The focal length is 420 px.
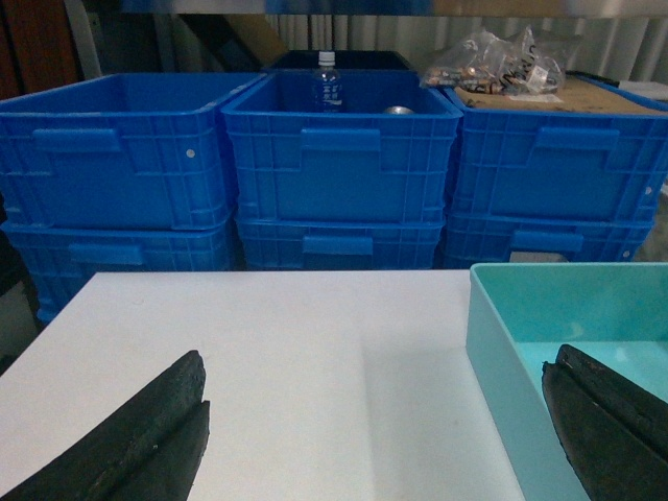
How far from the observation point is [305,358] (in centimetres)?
45.6

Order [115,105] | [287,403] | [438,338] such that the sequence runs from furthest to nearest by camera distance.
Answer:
[115,105]
[438,338]
[287,403]

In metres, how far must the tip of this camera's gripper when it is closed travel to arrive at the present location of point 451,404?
0.332

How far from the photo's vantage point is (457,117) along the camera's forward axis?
542 millimetres

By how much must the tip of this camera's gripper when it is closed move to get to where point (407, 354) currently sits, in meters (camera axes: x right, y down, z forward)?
(0.061, 0.078, 0.358)

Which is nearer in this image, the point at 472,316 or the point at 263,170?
the point at 472,316

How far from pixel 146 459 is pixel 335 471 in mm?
294

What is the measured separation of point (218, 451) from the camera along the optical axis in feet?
1.172

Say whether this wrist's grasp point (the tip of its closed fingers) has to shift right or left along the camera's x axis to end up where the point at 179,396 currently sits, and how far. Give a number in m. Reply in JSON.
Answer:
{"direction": "left", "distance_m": 0.043}

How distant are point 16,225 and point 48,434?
0.361 metres

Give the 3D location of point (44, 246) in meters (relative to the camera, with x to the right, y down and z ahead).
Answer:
(-0.430, -0.021, 0.605)

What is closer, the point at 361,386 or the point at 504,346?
the point at 504,346

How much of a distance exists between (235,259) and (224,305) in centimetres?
14.3

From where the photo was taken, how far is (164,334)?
0.489m

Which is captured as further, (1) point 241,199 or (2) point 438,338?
(1) point 241,199

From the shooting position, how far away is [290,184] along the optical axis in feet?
1.948

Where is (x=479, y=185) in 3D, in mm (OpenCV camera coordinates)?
(203, -114, 628)

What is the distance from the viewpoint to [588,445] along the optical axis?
3.40 inches

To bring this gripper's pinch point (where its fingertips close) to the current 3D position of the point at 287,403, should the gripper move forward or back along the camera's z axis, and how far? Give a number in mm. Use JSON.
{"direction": "forward", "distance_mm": 301}

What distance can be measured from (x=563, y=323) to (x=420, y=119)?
0.297m

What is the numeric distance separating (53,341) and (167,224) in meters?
0.197

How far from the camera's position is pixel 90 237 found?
594 millimetres

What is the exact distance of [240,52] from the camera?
4.268 ft

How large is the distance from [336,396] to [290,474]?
0.089 m

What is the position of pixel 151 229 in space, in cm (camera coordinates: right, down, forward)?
(-26.7, -4.5, 58.9)

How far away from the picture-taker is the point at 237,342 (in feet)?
1.566

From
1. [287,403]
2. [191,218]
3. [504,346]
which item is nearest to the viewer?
[504,346]
